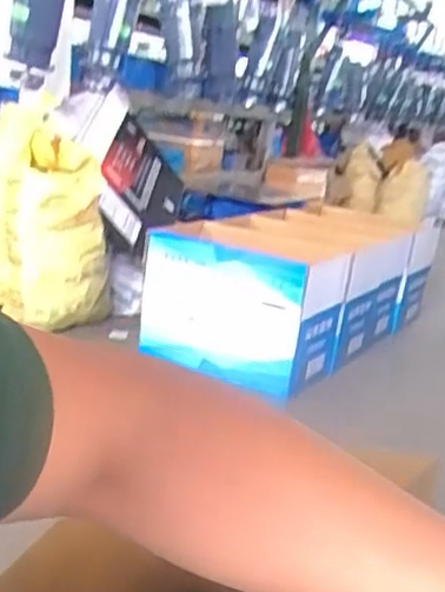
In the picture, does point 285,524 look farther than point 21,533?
No

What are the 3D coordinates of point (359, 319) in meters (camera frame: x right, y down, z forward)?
(0.437, 0.082, 2.386)

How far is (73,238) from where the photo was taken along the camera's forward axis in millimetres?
2170

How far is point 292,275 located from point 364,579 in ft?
5.439

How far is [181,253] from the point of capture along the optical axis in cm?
209.3

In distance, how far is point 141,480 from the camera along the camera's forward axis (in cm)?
36.7

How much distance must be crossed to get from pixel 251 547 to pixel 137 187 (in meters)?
2.616

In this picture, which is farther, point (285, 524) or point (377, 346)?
point (377, 346)

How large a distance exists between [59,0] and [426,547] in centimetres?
201.2

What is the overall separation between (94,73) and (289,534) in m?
2.339

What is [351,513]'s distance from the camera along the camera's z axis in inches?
14.25

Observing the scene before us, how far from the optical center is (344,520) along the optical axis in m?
0.361

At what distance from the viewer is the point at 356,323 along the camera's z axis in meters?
2.378

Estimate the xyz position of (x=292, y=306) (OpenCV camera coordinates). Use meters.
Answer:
(0.184, 0.033, 1.970)

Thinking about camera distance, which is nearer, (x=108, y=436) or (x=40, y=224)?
(x=108, y=436)

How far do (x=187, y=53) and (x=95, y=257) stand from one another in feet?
3.340

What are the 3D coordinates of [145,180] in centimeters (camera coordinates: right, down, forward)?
(-29.9, -43.2, 292.5)

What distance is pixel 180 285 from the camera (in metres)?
2.171

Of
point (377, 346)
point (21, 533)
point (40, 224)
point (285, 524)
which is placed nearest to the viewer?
point (285, 524)

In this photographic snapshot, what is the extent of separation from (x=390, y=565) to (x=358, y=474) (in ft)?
0.159

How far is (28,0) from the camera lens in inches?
83.04

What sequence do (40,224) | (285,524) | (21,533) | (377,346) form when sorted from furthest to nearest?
(377,346), (40,224), (21,533), (285,524)

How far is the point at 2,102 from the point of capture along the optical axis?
7.456 ft
